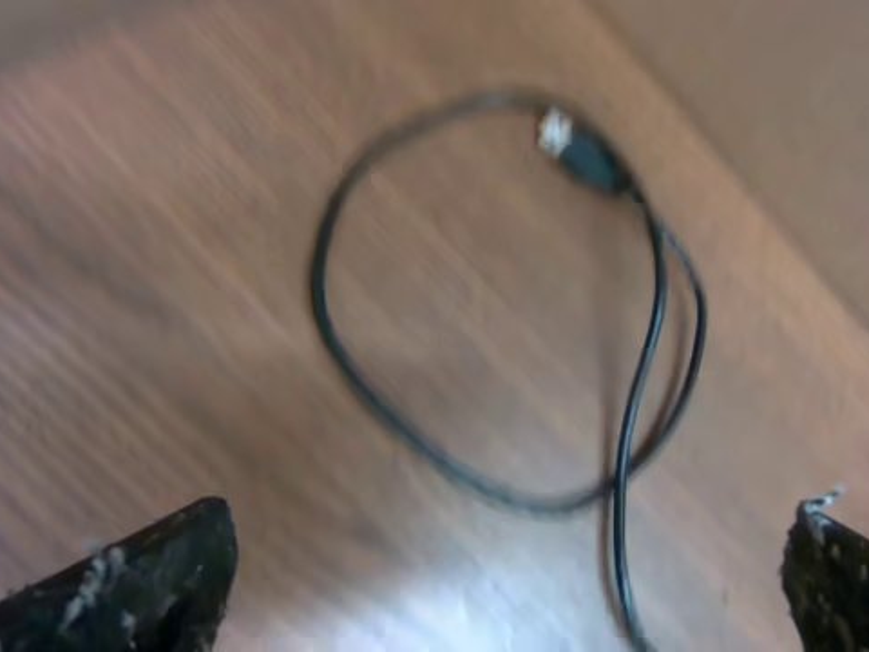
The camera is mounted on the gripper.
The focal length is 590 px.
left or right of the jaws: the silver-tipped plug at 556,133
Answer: Right
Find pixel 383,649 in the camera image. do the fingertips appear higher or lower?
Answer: Higher
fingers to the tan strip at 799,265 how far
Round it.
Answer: 29cm
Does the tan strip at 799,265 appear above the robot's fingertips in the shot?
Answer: Yes
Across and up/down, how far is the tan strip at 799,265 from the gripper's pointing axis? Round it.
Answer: Right: 16cm, down: 4cm
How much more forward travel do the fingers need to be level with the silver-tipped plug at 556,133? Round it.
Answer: 23cm
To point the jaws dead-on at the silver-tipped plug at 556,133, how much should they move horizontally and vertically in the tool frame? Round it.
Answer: Right: 2cm, up: 3cm
